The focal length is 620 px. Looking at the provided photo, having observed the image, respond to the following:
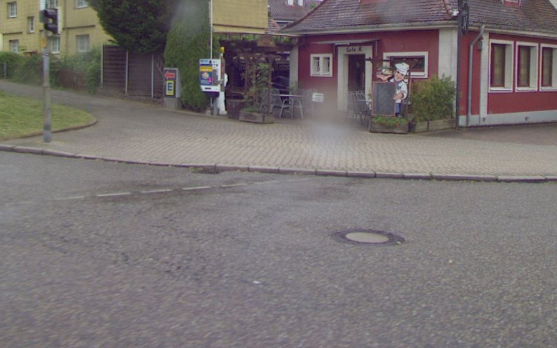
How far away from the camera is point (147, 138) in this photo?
1444 cm

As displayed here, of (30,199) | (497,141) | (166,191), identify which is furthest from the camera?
(497,141)

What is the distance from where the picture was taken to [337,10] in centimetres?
2337

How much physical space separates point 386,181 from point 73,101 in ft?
46.9

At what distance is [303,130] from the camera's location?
17.3 metres

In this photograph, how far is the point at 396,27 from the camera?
20.8 metres

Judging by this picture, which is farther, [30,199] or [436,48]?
[436,48]

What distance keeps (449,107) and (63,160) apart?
12.0 meters

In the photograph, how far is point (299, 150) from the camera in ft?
45.6

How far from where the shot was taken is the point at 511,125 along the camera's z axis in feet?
69.4

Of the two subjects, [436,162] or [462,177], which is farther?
[436,162]

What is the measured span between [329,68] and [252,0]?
1379 centimetres

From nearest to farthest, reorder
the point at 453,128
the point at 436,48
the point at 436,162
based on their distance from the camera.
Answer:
the point at 436,162 < the point at 453,128 < the point at 436,48

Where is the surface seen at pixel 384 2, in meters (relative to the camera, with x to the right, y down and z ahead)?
(3.83, -5.96, 21.96)

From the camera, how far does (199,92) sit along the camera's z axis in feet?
66.5

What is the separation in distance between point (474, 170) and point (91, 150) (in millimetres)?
7629

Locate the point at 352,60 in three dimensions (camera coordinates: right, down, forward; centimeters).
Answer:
(275, -407, 2283)

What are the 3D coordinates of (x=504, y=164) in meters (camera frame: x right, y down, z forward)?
(4.65, -0.22, 13.14)

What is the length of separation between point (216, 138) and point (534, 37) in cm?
1440

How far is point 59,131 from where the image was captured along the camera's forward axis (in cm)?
1475

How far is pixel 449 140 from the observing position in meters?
16.2

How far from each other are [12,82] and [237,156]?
19.7 metres

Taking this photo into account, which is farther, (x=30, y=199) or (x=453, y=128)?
(x=453, y=128)
